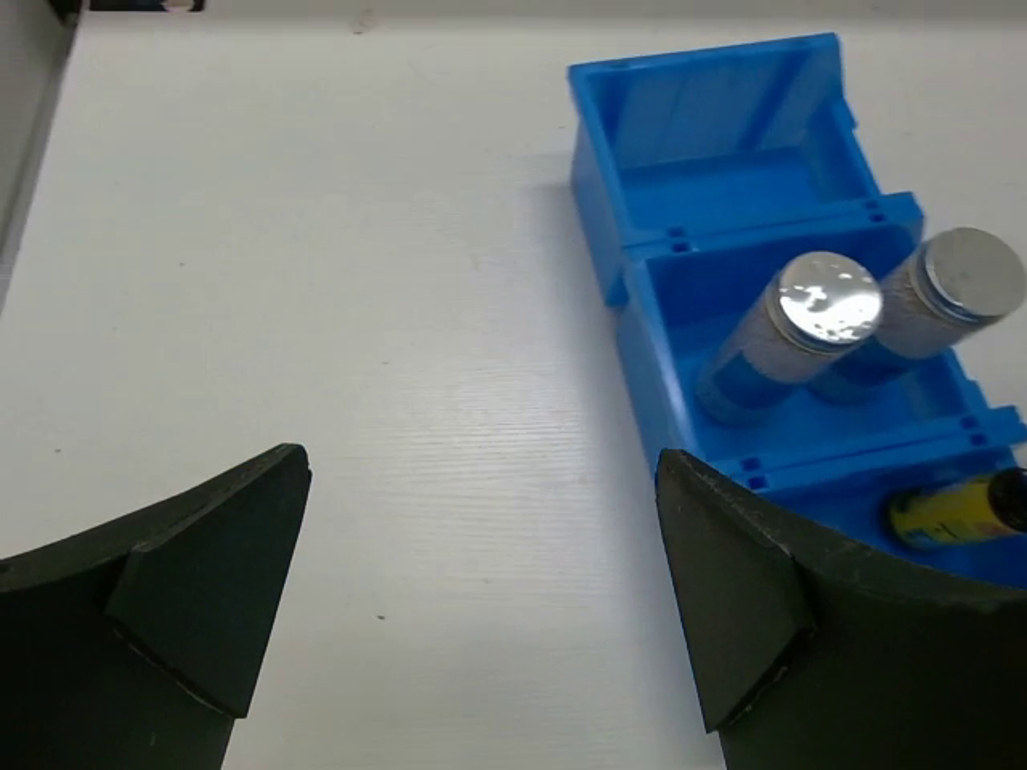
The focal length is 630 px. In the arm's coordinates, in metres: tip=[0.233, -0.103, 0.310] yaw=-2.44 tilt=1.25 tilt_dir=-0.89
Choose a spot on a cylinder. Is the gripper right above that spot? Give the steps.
Cylinder: pixel (819, 308)
Going straight down, the gripper lands at: (469, 573)
Gap right in the picture ≈ 0.185 m
Gap up in the picture ≈ 0.125 m
Picture right, in the arm's axes = (cos(yaw), sin(yaw)) = (cos(-2.44), sin(-2.44)) = (-0.764, -0.645)
Picture up, in the arm's axes = (-sin(yaw), cos(yaw)) = (0.645, -0.764)
Move = gap right × picture right + gap up × picture up = 0.185 × (-0.764, -0.645) + 0.125 × (0.645, -0.764) = (-0.061, -0.215) m
New position = tip + move = (0.233, -0.103) + (-0.061, -0.215) = (0.172, -0.318) m
Length of the move = √((-0.061)² + (-0.215)²) = 0.223 m
Lined up (within 0.02 m)? 0.223 ≥ 0.02, so no
